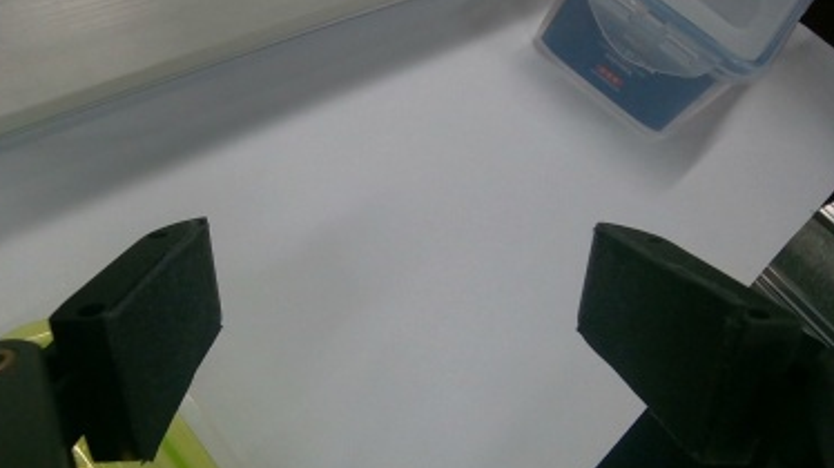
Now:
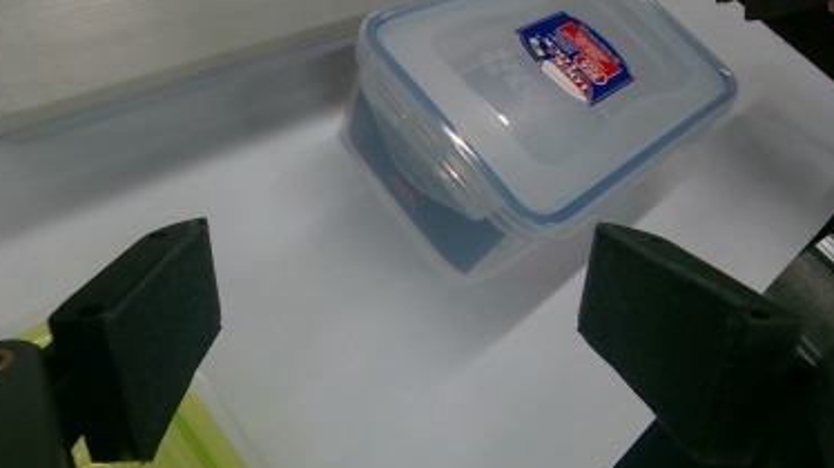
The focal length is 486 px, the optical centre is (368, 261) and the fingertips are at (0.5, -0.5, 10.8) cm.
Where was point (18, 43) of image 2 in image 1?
out of view
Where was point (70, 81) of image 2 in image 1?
[45, 86]
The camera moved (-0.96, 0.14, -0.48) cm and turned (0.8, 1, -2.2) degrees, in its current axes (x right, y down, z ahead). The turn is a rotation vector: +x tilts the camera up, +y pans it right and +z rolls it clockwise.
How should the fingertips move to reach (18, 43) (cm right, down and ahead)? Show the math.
Match in image 1: out of view, so can't triangulate
Depth by eye ≈ 21.7 cm
Right of the camera ≈ -15.8 cm
Down from the camera ≈ -9.9 cm
Offset = (right, down, depth) − fingertips = (-15.8, -9.9, 21.7) − (0.5, -0.5, 10.8) = (-16.3, -9.4, 10.9) cm
Between the fingers? no
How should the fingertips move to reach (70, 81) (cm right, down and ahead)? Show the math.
Match in image 1: (45, 86)
Lens distortion: small
Without the rotation = (45, 86) rotated by (-0.8, -1, 2.2) degrees = (41, 79)
Disparity in x = 41 − 70 = -29 px
Pixels from centre = 41 − 368 = -327 px
Depth = (focal length × move right − pixels from centre × move ahead) ÷ disparity = (486 × (-0.96) − (-327) × (-0.48)) ÷ (-29) = (-466.56 − 156.96) ÷ (-29) = -623.52 ÷ (-29) = 21.5 cm
Right of the camera ≈ -13.3 cm
Down from the camera ≈ -8.1 cm
Offset = (right, down, depth) − fingertips = (-13.3, -8.1, 21.5) − (0.5, -0.5, 10.8) = (-13.8, -7.6, 10.7) cm
Between the fingers? no
